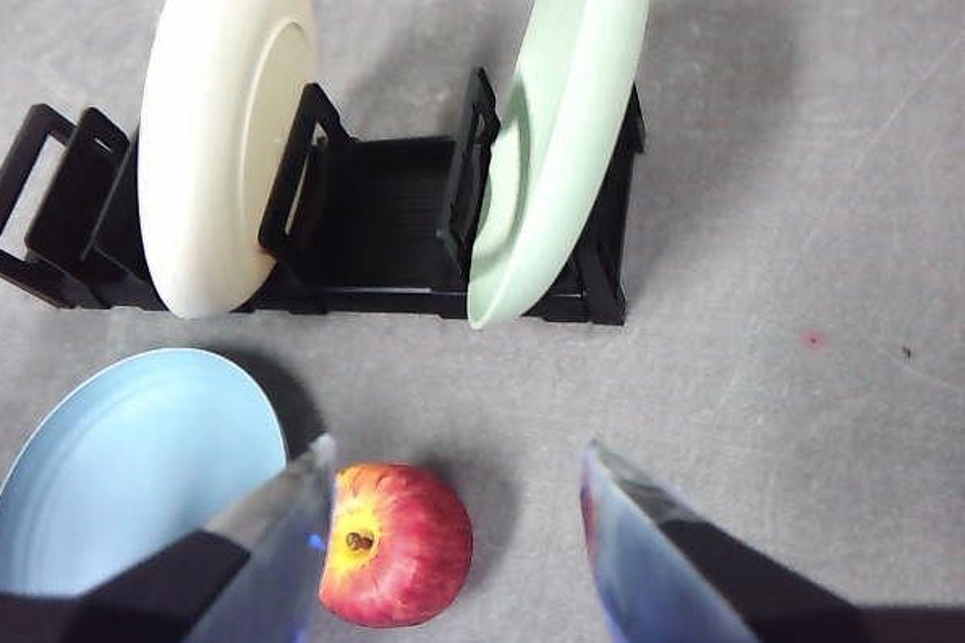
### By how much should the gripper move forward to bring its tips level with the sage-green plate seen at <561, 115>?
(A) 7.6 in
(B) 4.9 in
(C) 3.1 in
(B) 4.9 in

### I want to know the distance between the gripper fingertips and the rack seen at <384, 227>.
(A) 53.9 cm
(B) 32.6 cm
(B) 32.6 cm

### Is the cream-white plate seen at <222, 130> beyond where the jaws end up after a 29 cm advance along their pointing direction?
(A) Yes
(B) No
(B) No

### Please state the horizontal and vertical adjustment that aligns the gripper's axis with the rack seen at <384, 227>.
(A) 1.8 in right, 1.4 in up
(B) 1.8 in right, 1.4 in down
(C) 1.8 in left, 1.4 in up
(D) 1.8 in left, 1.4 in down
(D) 1.8 in left, 1.4 in down

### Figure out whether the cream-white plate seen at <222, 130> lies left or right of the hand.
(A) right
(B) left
(B) left

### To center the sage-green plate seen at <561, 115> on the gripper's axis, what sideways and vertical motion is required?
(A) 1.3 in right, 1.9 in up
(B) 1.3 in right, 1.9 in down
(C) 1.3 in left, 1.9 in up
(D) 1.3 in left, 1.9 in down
(A) 1.3 in right, 1.9 in up

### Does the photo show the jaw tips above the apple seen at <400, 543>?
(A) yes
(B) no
(A) yes

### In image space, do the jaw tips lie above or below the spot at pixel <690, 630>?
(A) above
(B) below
(A) above

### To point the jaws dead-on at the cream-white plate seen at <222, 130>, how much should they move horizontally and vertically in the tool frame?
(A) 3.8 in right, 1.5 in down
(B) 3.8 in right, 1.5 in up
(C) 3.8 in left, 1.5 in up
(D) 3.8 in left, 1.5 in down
(C) 3.8 in left, 1.5 in up

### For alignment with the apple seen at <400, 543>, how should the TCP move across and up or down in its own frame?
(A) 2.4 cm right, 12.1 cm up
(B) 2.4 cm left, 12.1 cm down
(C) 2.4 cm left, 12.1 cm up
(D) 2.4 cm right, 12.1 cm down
(B) 2.4 cm left, 12.1 cm down

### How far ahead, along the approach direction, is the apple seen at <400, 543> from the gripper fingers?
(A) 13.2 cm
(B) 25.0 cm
(A) 13.2 cm

